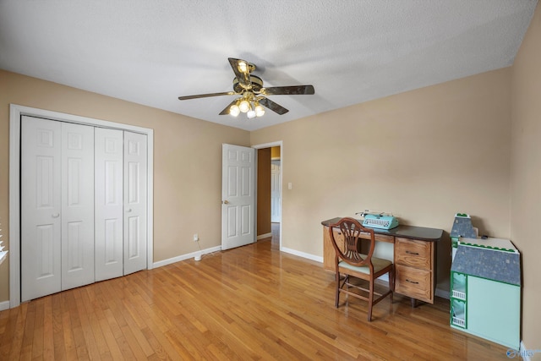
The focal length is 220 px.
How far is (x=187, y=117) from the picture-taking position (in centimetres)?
371

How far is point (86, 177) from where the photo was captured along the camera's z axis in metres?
2.73

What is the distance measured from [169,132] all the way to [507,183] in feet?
14.1

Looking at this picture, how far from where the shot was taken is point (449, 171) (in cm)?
246

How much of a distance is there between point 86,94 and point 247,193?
9.53ft

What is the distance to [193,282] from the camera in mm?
2830

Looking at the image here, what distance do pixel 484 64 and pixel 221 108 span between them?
3.12 m

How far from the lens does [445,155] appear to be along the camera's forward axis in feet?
8.16

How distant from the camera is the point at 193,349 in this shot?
172 cm

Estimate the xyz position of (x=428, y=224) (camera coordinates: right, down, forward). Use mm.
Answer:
(1880, 524, 2580)

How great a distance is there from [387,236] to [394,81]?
1.76m

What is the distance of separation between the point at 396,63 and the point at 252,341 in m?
2.87

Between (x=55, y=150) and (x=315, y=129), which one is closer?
(x=55, y=150)

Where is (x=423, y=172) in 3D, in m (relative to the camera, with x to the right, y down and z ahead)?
(1.86, -0.10, 2.63)

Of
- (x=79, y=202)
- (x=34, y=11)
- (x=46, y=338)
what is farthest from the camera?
(x=79, y=202)

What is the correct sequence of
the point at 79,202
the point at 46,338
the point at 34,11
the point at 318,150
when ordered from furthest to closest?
the point at 318,150, the point at 79,202, the point at 46,338, the point at 34,11

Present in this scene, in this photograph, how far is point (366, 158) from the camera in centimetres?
309

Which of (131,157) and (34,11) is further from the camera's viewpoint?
(131,157)

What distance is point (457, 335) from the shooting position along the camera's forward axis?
189 centimetres

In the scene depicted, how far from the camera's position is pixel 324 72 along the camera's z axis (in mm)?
2285

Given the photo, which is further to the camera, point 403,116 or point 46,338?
point 403,116

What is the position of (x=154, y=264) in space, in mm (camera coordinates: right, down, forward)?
(-1780, 1281, 3312)

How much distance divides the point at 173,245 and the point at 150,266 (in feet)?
1.42
